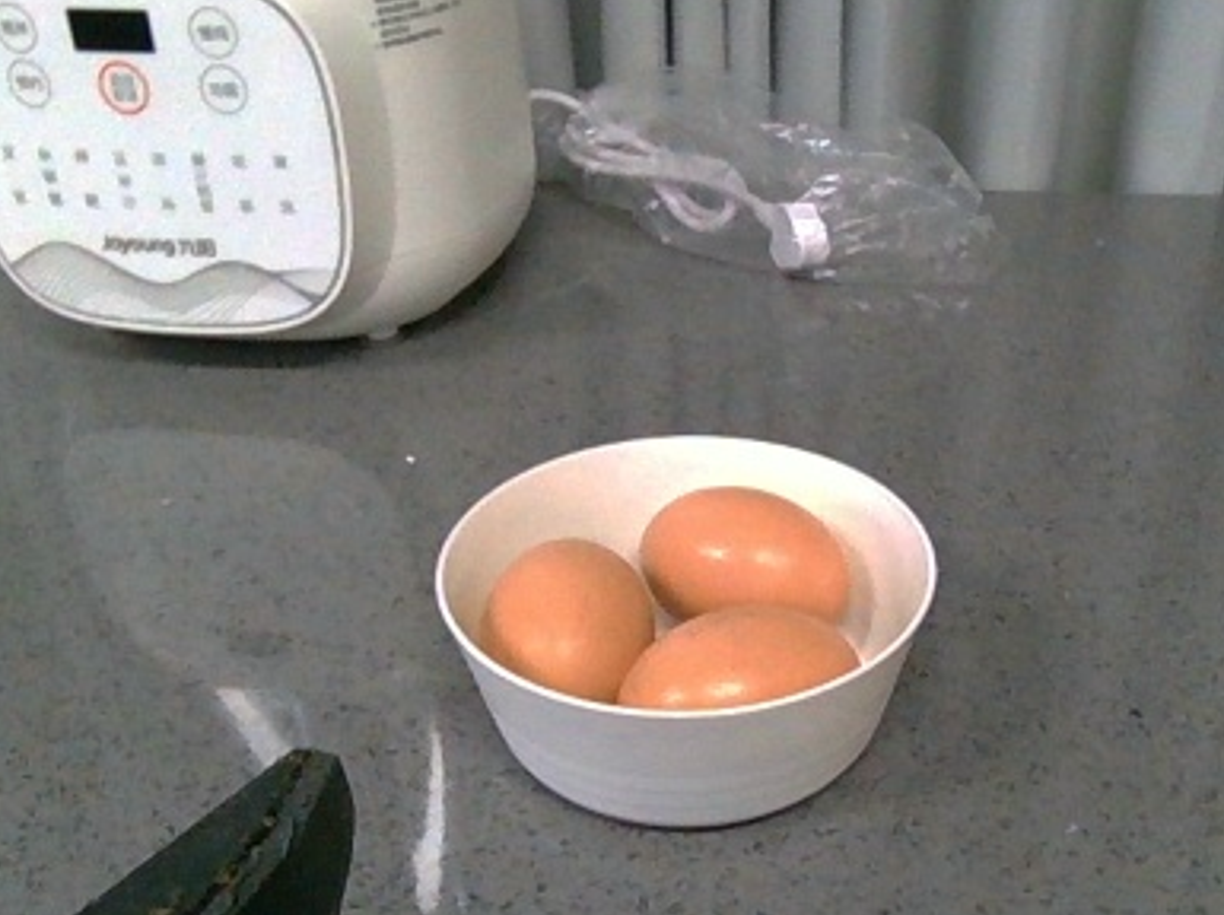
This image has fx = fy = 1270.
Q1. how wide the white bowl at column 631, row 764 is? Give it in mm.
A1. ~109 mm

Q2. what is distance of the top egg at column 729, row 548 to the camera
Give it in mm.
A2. ~322 mm

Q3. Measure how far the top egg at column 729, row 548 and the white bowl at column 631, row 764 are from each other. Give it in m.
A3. ~0.071 m

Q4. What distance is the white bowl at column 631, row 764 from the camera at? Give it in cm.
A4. ~27.0 cm

